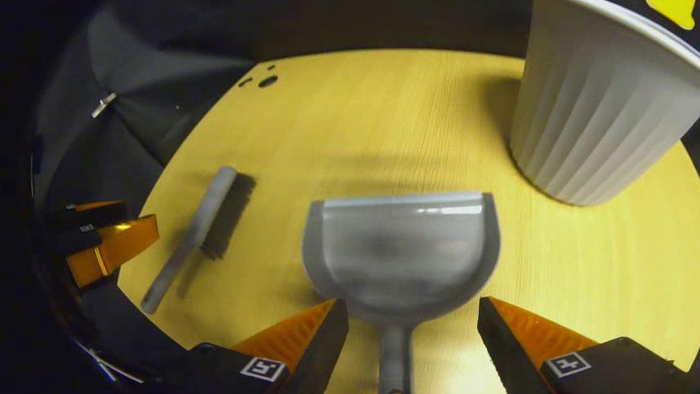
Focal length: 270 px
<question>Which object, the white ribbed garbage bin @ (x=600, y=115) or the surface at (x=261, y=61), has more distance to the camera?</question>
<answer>the surface at (x=261, y=61)</answer>
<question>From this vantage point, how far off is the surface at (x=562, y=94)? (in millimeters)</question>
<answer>152 mm</answer>
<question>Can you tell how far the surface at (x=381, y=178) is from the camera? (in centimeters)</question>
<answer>35.3 cm</answer>
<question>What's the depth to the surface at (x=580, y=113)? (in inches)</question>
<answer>5.8 in</answer>
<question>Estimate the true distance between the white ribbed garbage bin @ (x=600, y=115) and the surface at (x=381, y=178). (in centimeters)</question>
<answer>28.0 cm</answer>
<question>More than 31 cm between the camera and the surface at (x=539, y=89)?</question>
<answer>no</answer>
